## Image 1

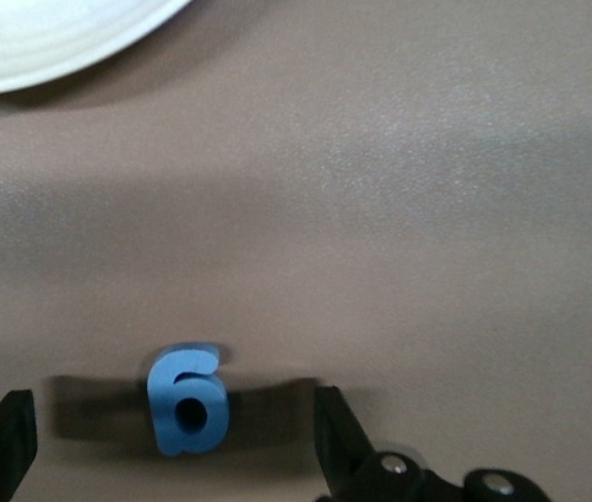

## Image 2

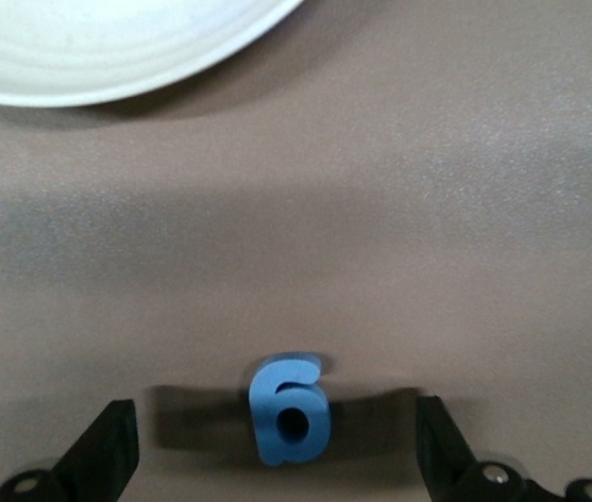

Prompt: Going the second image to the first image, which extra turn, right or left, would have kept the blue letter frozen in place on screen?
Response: left

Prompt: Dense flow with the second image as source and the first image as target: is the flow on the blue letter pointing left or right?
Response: left

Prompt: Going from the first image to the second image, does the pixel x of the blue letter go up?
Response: yes

